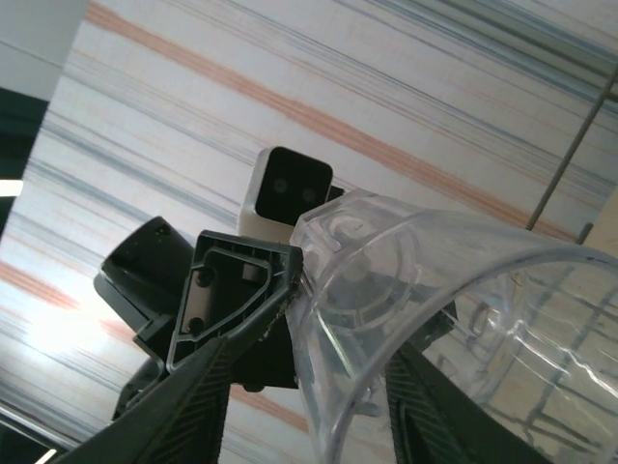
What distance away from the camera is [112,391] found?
0.76 metres

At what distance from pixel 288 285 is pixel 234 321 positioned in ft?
0.10

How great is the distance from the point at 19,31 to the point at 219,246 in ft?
7.57

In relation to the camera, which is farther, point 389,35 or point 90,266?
point 90,266

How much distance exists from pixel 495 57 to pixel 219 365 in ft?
2.31

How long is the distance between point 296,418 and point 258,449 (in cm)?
10.6

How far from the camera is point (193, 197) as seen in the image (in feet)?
2.30

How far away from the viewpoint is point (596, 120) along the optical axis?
618 millimetres

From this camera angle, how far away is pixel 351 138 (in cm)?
66.4

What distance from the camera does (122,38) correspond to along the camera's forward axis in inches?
26.78

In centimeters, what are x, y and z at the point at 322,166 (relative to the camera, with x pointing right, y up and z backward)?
(0.9, 3.6, -21.9)

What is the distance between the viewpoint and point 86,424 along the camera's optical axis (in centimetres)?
77.2

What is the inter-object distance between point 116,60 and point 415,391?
2.589 ft

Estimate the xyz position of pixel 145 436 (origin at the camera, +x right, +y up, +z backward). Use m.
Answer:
(-0.026, -0.033, -0.061)

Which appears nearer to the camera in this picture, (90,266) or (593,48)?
(593,48)

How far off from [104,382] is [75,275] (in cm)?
22.2

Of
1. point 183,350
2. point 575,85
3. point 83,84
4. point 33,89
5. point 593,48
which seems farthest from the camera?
point 33,89

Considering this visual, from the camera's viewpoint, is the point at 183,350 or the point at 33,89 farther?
the point at 33,89

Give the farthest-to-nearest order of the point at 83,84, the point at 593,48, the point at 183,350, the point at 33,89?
the point at 33,89
the point at 83,84
the point at 593,48
the point at 183,350

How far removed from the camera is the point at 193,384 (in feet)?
0.26

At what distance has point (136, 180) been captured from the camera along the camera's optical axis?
2.321ft

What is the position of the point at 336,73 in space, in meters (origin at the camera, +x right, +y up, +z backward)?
(0.051, 0.268, -0.654)

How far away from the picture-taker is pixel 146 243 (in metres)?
0.28
